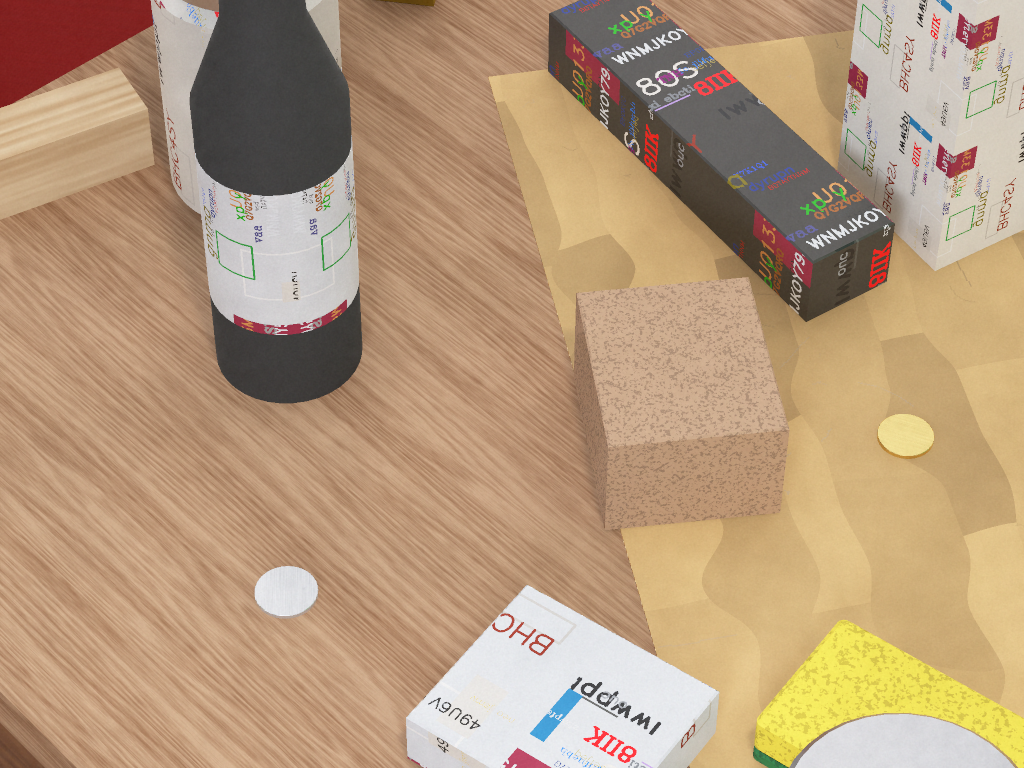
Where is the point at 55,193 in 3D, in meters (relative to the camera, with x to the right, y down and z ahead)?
(-0.197, -0.082, 1.214)

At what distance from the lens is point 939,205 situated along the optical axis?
3.813 ft

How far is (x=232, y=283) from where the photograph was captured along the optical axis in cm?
109.3

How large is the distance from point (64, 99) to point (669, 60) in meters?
0.262

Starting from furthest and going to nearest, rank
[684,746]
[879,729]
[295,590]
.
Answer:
[295,590] → [684,746] → [879,729]

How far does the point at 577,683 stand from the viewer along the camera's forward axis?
1.007m

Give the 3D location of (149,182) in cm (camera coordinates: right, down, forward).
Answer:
(-15.8, -8.8, 122.4)

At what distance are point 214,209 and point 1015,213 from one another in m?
0.348

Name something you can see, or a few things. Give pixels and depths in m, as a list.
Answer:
- box (722, 152): 1.185 m

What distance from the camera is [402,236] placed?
3.942 feet

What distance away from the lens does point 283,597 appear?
106.5 cm

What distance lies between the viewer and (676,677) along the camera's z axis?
3.310 feet

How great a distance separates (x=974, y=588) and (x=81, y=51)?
147.6 cm

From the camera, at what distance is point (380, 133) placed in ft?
4.088

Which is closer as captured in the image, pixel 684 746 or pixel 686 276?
pixel 684 746

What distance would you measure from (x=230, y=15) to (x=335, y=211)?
0.097m

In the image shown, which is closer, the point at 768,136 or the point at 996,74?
the point at 996,74

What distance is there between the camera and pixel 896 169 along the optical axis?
1.181 m
